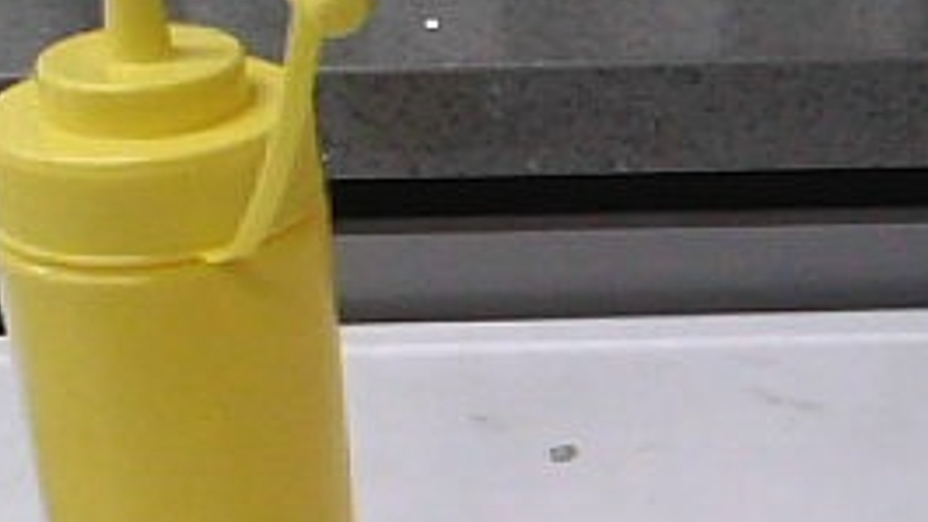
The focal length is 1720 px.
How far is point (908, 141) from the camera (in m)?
0.576
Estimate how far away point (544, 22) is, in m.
0.617
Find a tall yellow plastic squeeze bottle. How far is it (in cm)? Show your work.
Pixel: (155, 159)
Opposite edges: (27, 391), (342, 389)
Size in the image = √((342 − 27)² + (391 − 389)²) = 315 px
Real size ≈ 5.7 cm
Depth = focal length × real size ÷ size in the image = 1720 × 5.7 ÷ 315 = 31.1 cm
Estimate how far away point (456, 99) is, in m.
0.570
